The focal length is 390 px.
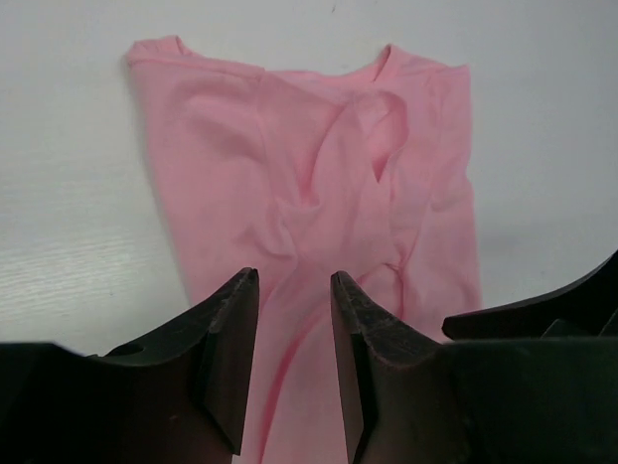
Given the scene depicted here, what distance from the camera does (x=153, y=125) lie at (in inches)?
10.63

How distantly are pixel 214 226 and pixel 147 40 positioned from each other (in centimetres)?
14.2

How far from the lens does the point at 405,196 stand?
0.335 m

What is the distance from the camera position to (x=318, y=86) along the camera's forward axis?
320 mm

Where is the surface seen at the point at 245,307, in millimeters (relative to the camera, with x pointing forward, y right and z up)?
(122, -20, -24)

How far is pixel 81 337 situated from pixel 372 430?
23.2 cm

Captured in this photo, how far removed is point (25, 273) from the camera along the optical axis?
0.232 meters

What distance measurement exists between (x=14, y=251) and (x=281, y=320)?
0.172 meters

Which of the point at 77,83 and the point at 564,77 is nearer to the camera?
the point at 77,83

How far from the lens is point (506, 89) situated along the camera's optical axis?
0.397 m

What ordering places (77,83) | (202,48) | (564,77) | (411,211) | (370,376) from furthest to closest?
(564,77), (411,211), (202,48), (77,83), (370,376)

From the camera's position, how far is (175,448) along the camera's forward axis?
6.7 centimetres

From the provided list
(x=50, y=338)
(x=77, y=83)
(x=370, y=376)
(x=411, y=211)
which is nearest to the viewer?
(x=370, y=376)

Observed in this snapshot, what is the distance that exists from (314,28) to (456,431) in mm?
350

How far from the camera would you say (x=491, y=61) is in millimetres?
395

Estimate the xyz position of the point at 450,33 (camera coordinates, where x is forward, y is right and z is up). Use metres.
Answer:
(0.381, 0.140, 0.196)

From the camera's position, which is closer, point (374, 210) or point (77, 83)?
point (77, 83)

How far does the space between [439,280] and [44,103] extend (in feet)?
1.053

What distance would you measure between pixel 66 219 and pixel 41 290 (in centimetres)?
4.6

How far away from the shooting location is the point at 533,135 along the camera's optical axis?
0.401 metres

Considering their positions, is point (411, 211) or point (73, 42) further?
point (411, 211)

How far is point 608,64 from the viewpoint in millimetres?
465

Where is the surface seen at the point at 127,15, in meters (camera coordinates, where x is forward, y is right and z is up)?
(0.275, -0.129, 0.154)
